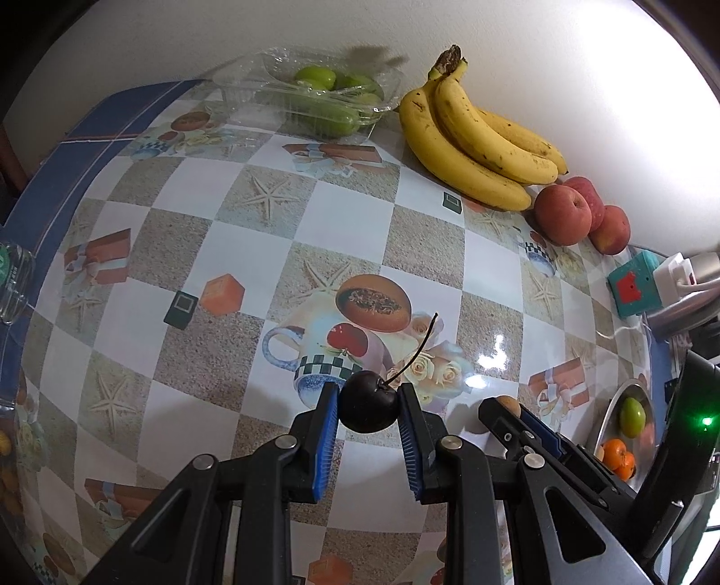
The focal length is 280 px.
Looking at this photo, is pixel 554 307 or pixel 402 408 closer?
pixel 402 408

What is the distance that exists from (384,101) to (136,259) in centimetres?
27.8

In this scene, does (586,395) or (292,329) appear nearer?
(292,329)

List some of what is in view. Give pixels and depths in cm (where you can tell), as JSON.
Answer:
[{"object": "clear plastic tray", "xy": [314, 96]}, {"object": "dark cherry", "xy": [367, 402], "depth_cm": 10.9}, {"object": "glass", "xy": [11, 283]}]

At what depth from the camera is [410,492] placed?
155mm

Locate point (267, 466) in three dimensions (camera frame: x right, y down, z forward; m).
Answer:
(-0.027, 0.041, 0.065)

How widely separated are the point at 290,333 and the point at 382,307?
2.55 inches

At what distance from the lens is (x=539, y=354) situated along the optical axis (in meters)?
0.210

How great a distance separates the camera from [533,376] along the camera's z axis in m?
0.202

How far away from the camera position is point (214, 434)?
5.52 inches

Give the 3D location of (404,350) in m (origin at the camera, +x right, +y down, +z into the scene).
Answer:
(0.027, 0.023, 0.184)

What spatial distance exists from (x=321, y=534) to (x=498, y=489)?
0.131 m

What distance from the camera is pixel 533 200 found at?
0.285 m

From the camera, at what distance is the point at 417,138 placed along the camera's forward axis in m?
0.216

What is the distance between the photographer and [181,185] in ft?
0.583

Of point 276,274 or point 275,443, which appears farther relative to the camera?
point 276,274

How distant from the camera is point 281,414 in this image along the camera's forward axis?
155 millimetres

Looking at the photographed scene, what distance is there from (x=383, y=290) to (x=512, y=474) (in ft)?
0.485
